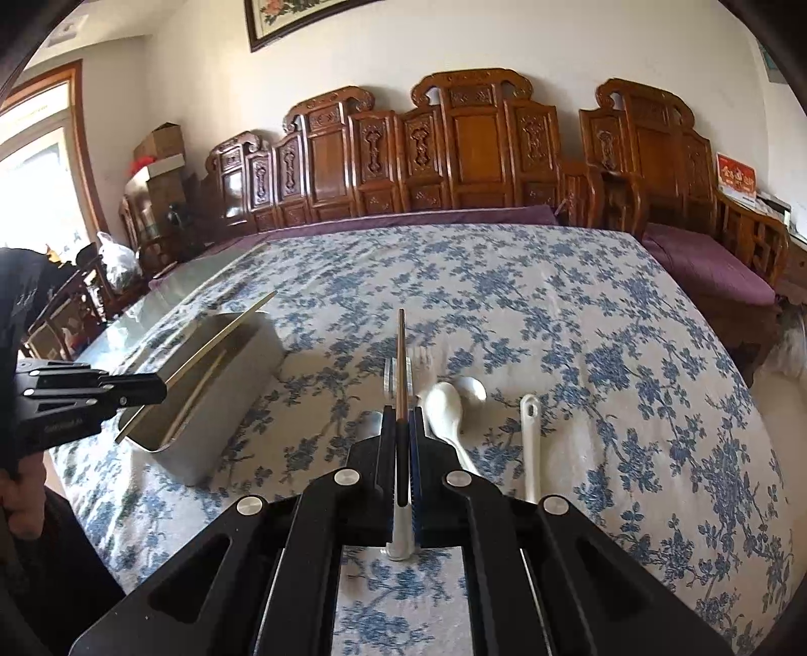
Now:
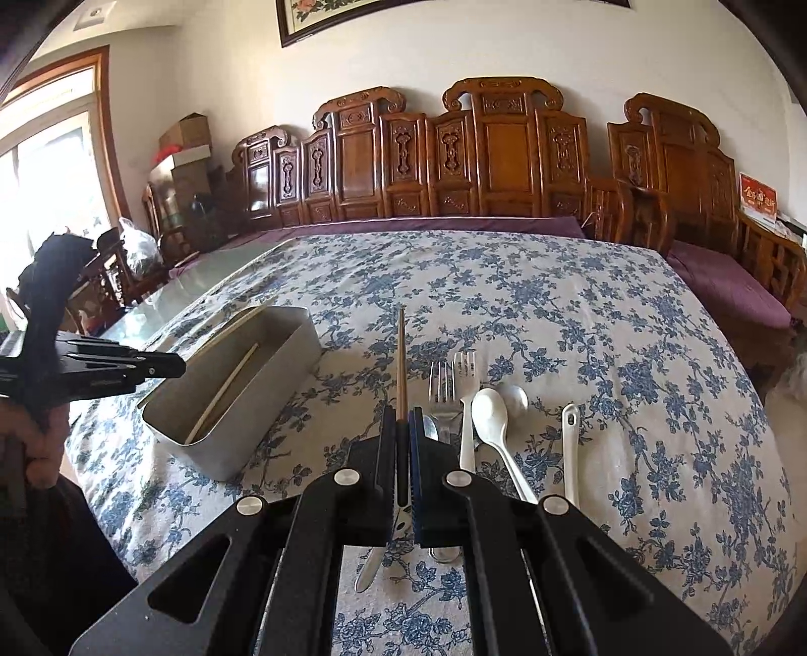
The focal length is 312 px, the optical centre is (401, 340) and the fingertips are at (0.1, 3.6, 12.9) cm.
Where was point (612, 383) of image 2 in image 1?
[578, 371]
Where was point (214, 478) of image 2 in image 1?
[185, 483]
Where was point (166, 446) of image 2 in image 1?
[142, 455]
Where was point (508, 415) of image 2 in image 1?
[463, 409]
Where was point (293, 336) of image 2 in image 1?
[253, 341]
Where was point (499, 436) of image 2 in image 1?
[452, 430]
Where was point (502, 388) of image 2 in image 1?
[459, 381]
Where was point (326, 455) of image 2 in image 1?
[285, 456]
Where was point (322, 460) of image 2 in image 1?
[282, 461]
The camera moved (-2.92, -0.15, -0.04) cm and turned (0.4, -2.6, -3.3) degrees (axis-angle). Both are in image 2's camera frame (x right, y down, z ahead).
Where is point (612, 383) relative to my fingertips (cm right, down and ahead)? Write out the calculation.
Match in image 1: (578, 371)
Lens distortion: too large to triangulate
Depth ≈ 25.2 cm
Right of the camera ≈ 20.7 cm
Down from the camera ≈ 4.2 cm
From the fingertips = (right, down, depth) - fingertips = (20.7, 4.2, 25.2) - (0.1, 3.6, 12.9) = (20.6, 0.6, 12.3) cm
Is that point where the fingertips would close? no
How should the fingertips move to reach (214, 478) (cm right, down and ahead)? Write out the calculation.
Match in image 1: (185, 483)
Lens distortion: too large to triangulate
Depth ≈ 21.7 cm
Right of the camera ≈ -16.4 cm
Down from the camera ≈ 12.1 cm
From the fingertips = (right, down, depth) - fingertips = (-16.4, 12.1, 21.7) - (0.1, 3.6, 12.9) = (-16.5, 8.5, 8.8) cm
Is that point where the fingertips would close? no
